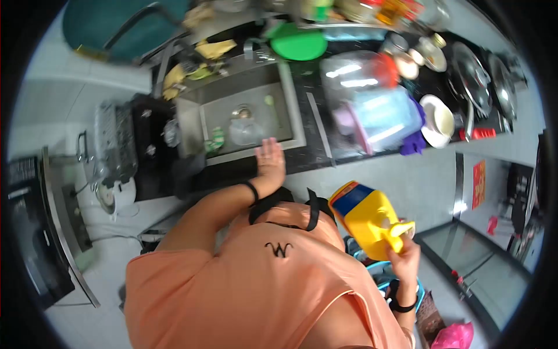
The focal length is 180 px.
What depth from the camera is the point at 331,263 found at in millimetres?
241

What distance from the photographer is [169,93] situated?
60.1cm

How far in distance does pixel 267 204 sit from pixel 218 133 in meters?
0.469

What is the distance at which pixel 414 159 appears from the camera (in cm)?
124.2

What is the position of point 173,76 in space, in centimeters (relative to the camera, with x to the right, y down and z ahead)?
(-45.8, -42.8, 59.3)

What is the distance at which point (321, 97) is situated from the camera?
559 mm

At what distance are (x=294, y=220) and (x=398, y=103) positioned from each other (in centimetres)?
50.2

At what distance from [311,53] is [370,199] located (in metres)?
0.461

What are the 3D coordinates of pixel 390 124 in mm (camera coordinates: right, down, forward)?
(361, -161, 474)

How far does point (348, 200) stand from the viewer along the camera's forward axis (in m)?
0.462

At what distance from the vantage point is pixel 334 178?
134.3 centimetres

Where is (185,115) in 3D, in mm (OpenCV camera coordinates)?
(-410, -261, 675)

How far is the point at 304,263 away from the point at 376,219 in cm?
22.1

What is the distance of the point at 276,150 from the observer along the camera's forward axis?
59.2 centimetres

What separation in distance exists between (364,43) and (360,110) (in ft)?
1.063

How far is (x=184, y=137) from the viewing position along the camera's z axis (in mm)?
688

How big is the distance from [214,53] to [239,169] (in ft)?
1.423

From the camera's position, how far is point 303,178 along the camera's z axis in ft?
4.960
